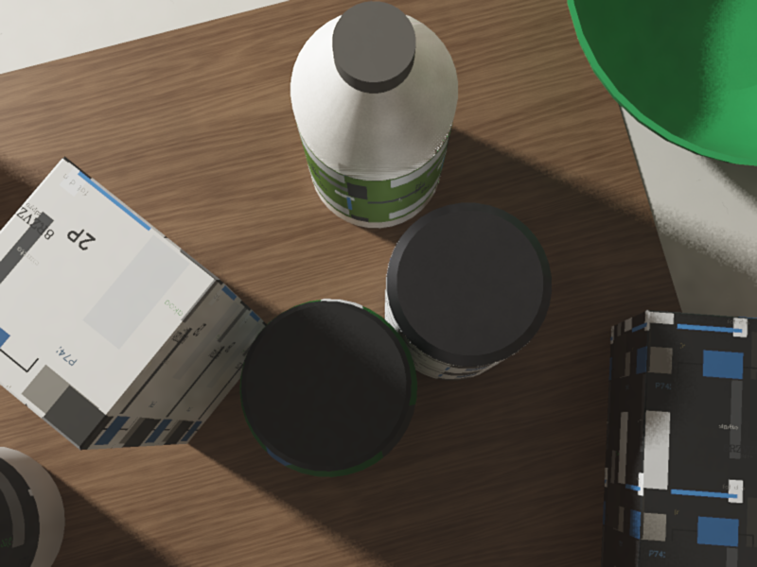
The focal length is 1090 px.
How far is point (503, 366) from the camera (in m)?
0.546
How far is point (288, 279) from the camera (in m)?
0.552
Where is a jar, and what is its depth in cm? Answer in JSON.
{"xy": [328, 387], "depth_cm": 40.5}
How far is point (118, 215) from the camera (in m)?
0.358
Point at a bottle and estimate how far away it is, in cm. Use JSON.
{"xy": [375, 112], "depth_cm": 41.0}
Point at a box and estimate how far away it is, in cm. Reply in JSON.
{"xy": [113, 320], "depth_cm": 35.3}
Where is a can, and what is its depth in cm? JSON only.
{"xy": [466, 289], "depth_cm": 42.8}
